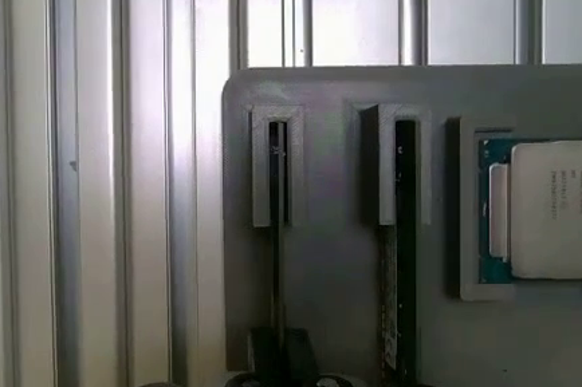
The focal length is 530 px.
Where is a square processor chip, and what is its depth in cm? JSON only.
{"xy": [562, 202], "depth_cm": 16.0}
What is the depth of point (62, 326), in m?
0.18
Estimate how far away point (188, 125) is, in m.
0.18
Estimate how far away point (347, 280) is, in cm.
17.4
